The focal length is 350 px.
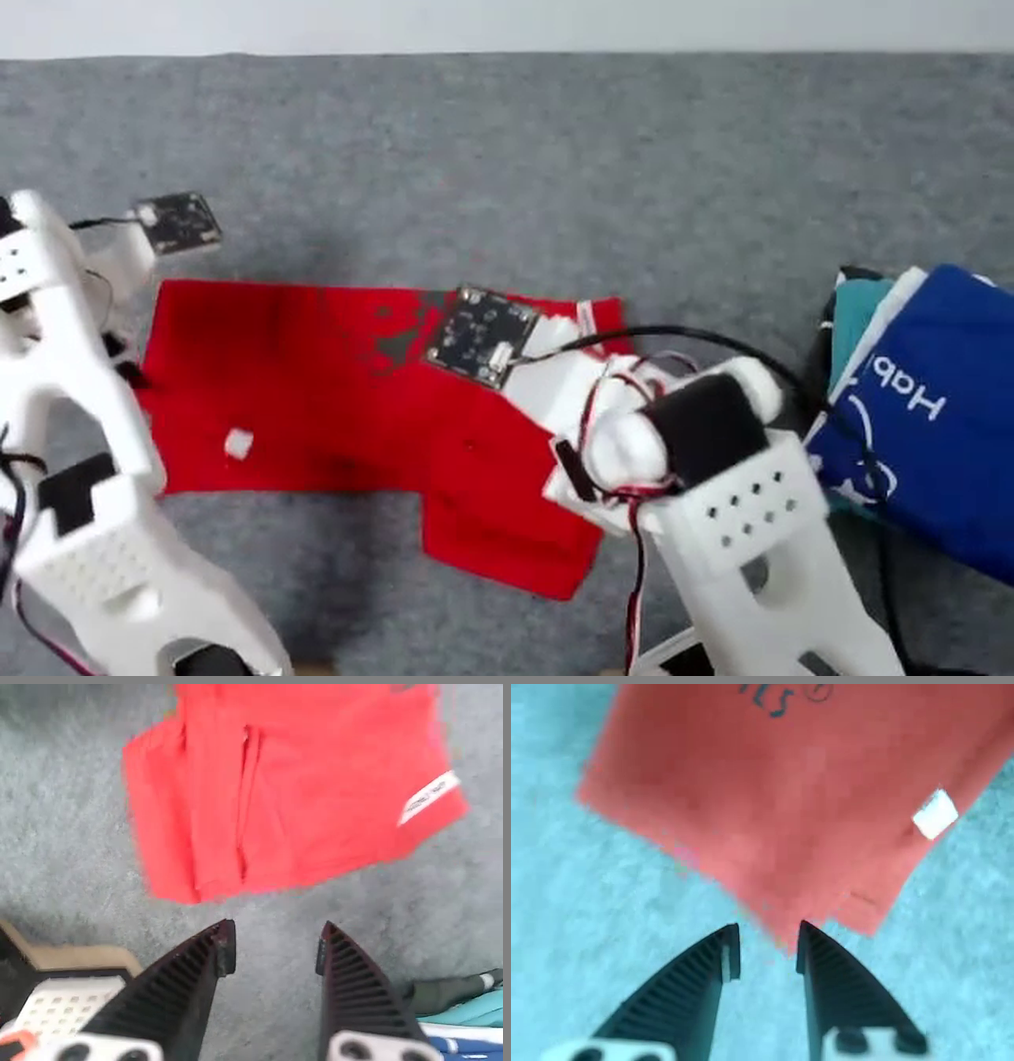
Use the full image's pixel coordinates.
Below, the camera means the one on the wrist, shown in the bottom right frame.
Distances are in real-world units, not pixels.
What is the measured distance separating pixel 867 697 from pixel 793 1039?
20.2cm

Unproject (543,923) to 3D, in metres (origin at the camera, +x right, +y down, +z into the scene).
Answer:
(-0.125, 0.029, 0.205)

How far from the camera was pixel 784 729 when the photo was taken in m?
0.156

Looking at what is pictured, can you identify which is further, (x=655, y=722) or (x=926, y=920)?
(x=926, y=920)

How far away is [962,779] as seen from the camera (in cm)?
16.3

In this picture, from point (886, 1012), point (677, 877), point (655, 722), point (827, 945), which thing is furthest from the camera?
point (677, 877)

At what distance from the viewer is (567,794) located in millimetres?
172

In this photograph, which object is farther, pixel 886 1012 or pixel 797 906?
pixel 797 906

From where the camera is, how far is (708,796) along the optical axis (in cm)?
16.8

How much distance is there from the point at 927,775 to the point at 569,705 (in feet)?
0.530

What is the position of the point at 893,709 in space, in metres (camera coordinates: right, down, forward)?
(0.057, -0.070, 0.152)

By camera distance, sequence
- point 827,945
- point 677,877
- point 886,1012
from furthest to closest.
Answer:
point 677,877
point 827,945
point 886,1012

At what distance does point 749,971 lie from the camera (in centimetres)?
21.2

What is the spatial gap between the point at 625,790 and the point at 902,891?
14.8 centimetres

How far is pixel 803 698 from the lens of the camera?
0.151 m

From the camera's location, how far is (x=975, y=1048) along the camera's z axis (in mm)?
228

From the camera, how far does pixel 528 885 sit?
0.639 feet

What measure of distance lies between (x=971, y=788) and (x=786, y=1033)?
7.00 inches

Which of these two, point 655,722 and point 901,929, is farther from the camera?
point 901,929

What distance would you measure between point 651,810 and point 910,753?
123mm

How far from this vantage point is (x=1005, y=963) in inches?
7.94

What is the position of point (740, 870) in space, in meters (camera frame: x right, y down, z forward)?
(-0.011, -0.002, 0.184)

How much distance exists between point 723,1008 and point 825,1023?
0.516ft
